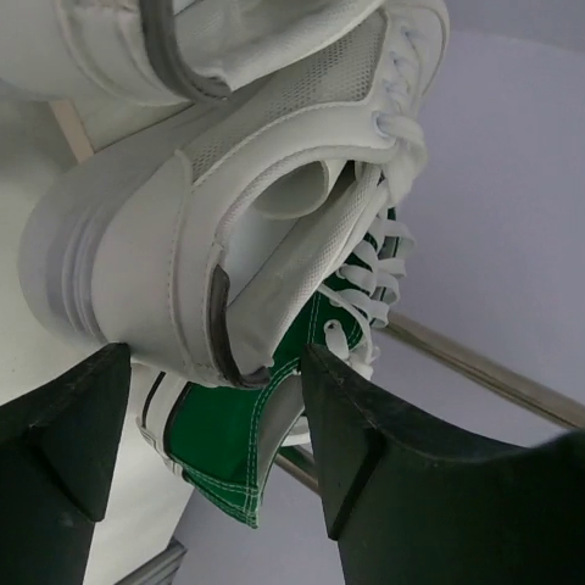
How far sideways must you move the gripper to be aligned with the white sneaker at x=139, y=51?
0.7 cm to the left.
